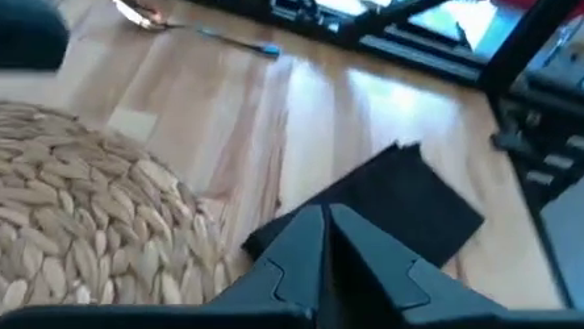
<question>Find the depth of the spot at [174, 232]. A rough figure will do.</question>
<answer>32 cm</answer>
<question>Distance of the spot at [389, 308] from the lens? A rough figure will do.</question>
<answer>6 cm</answer>
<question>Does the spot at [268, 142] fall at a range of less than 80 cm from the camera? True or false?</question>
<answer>True</answer>
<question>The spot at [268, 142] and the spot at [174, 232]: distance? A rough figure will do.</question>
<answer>14 cm</answer>
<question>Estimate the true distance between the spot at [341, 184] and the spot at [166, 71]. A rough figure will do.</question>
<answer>22 cm</answer>
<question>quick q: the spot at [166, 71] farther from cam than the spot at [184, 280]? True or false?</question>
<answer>True</answer>
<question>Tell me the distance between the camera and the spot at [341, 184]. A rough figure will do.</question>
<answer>40 cm</answer>
